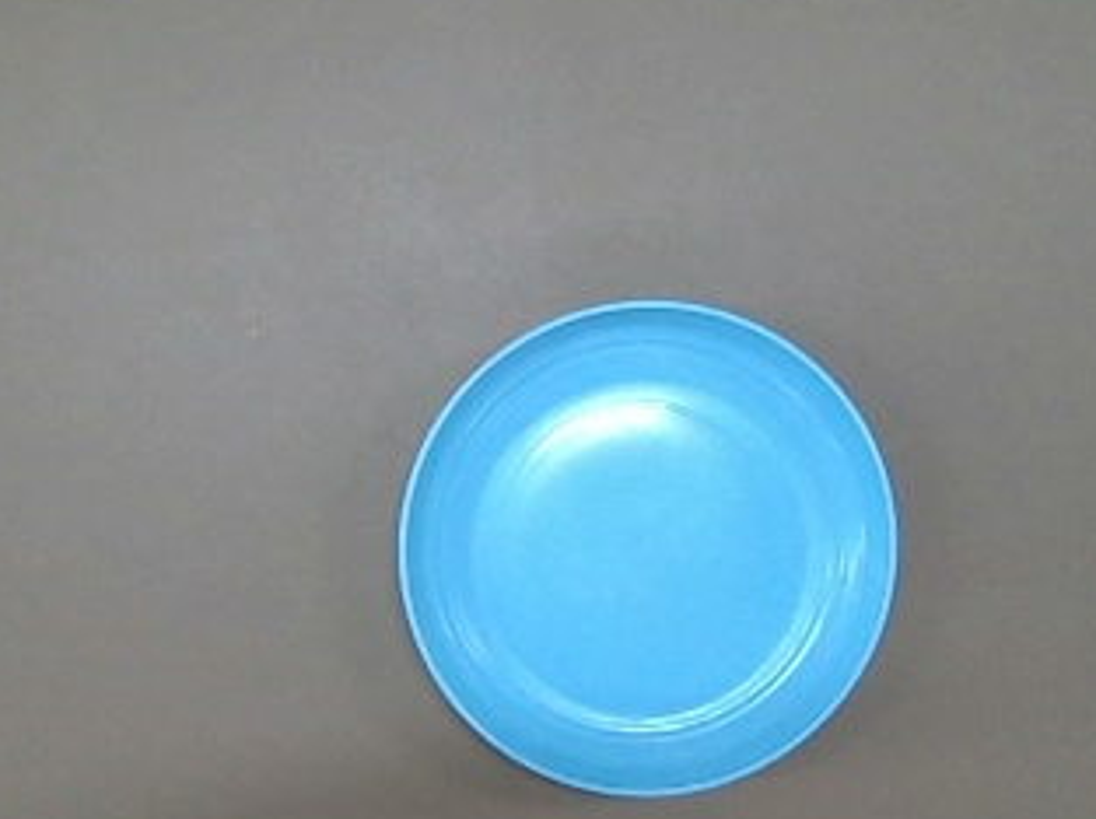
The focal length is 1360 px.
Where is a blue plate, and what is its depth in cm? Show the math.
Pixel: (649, 509)
Edge pixels: (400, 549), (894, 549)
Apparent span = 894 − 400 = 494 px
Real span ≈ 19.6 cm
Depth = focal length × real span ÷ apparent span = 1360 × 19.6 ÷ 494 = 54.0 cm
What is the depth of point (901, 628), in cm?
56.4
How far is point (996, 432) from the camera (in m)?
0.56
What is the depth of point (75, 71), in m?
0.55
